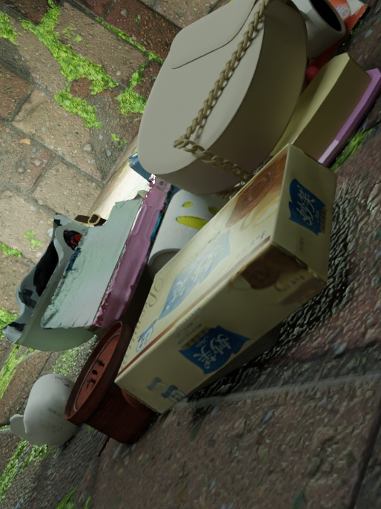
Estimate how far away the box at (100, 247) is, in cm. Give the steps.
Endpoints: (155, 180), (85, 329)
Physical size: about 20.4 cm
Size in pixels = sqrt((155 - 85)^2 + (329 - 180)^2) = 165 px
Focal length: about 680 px
Distance = focal length * physical size / size in pixels = 680 * 20.4 / 165 = 84.1 cm
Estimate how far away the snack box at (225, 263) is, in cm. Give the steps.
Endpoints: (122, 389), (336, 175)
Physical size: about 25.6 cm
Size in pixels = sqrt((336 - 122)^2 + (389 - 175)^2) = 303 px
Distance = focal length * physical size / size in pixels = 680 * 25.6 / 303 = 57.5 cm
